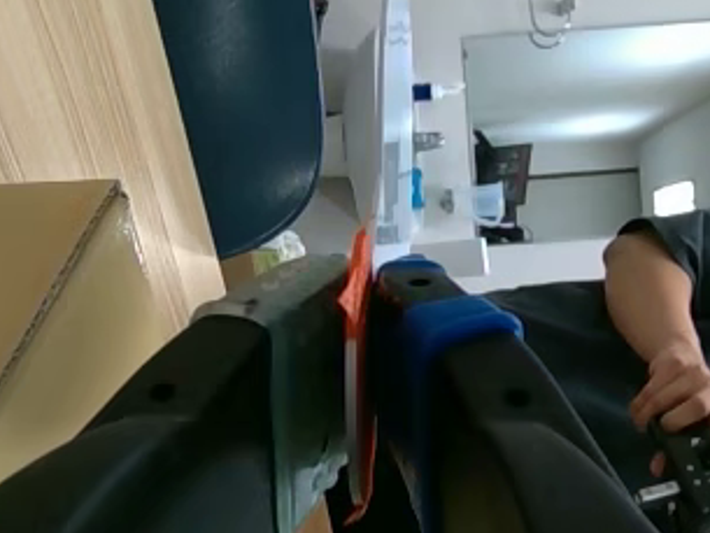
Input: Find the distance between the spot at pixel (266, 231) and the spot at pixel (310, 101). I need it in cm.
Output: About 9.6 cm, straight-line.
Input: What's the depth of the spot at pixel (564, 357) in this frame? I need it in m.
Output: 1.030 m.
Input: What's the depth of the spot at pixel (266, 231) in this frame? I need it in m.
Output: Roughly 0.652 m.
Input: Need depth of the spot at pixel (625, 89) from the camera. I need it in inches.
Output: Depth: 124.0 in.
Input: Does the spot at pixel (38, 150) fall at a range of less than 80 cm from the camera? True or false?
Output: true
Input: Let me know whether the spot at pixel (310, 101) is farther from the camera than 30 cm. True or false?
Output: true
